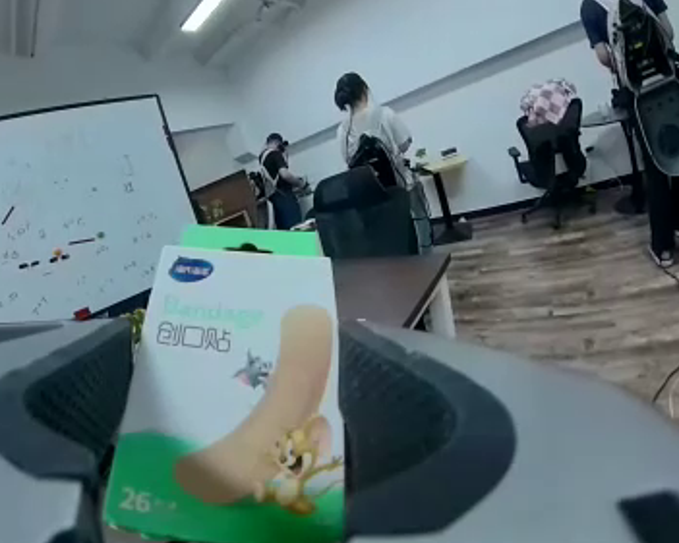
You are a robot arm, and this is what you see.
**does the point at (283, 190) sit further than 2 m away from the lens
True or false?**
true

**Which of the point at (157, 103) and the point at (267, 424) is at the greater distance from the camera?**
point at (157, 103)

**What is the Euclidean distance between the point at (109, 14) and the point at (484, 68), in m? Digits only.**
3.85

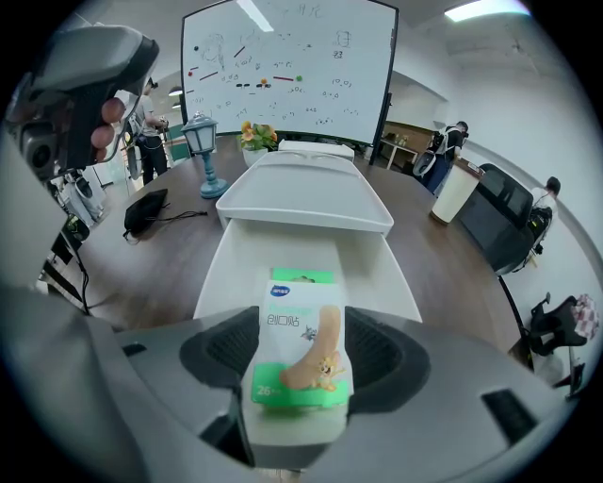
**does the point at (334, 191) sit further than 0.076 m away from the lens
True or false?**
true

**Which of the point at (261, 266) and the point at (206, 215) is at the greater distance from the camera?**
point at (206, 215)

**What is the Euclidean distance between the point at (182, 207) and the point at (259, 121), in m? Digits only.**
0.70

